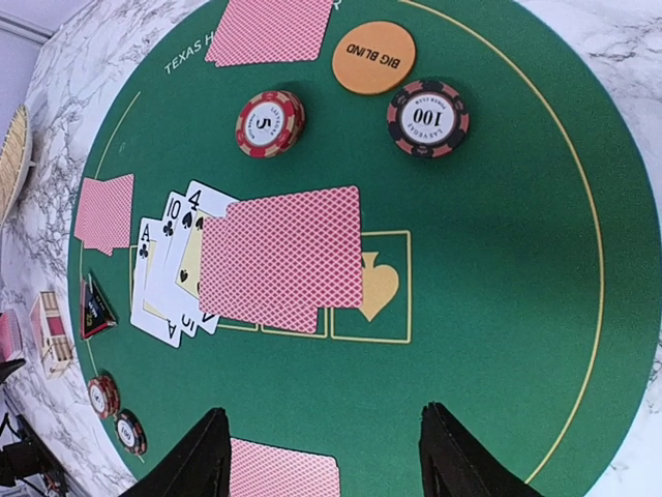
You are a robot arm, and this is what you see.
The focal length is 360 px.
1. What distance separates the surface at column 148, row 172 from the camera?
About 26.2 centimeters from the camera.
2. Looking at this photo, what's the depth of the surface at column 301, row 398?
Around 19.3 centimeters.
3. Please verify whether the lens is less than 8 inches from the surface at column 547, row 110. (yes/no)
yes
